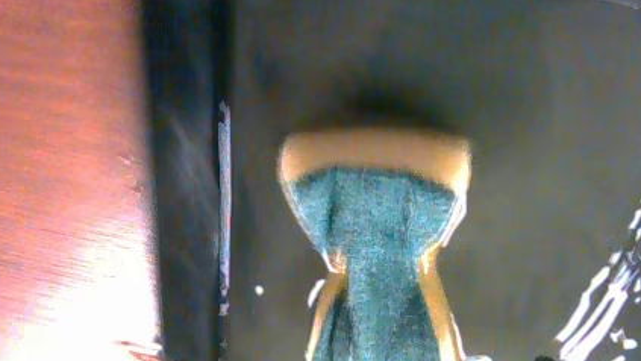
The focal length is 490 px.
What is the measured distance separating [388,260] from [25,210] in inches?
6.21

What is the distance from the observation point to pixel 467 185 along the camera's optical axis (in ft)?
0.510

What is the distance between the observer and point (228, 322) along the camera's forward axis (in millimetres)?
205

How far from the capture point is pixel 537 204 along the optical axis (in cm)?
15.1

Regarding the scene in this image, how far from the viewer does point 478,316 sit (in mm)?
173

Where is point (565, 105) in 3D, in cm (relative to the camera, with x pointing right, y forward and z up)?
(7.1, 13.7, 2.2)

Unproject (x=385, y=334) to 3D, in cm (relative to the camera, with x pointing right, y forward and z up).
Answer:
(2.1, 15.5, -5.0)

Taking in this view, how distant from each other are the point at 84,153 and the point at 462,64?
0.469 feet

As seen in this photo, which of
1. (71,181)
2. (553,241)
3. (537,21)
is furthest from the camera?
(71,181)

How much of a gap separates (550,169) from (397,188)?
49 mm

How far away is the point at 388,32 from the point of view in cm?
14.4

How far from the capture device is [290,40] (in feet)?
0.500

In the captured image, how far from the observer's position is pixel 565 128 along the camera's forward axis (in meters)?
0.140

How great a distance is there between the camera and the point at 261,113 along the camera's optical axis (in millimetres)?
165

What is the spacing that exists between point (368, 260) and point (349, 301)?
1.7cm

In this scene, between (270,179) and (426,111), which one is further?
(270,179)

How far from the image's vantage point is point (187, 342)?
18.6 cm

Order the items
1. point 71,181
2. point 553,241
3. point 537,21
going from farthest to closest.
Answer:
point 71,181 → point 553,241 → point 537,21

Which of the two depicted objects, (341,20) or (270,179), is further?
(270,179)

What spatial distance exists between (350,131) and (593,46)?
72 millimetres

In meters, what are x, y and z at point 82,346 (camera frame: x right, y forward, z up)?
(-0.113, 0.241, -0.080)
